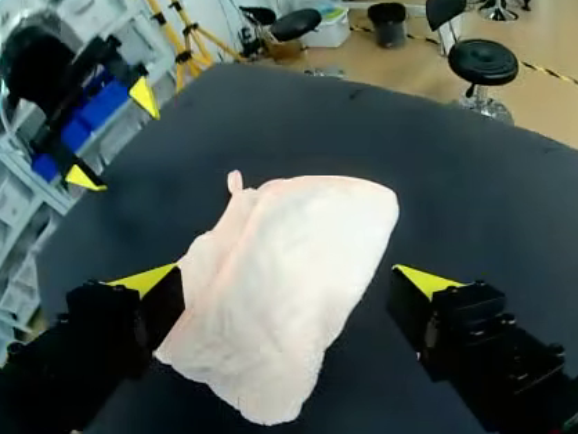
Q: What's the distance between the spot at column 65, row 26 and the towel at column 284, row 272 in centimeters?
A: 167.4 centimetres
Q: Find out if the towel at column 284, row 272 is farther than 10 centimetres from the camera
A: yes
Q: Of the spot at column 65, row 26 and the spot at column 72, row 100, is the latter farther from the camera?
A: no
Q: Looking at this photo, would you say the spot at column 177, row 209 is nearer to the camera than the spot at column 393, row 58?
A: yes
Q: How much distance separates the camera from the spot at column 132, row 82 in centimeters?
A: 22.0 centimetres
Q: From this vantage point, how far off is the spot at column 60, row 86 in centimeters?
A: 19.5 centimetres
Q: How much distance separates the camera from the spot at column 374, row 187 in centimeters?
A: 25.2 centimetres
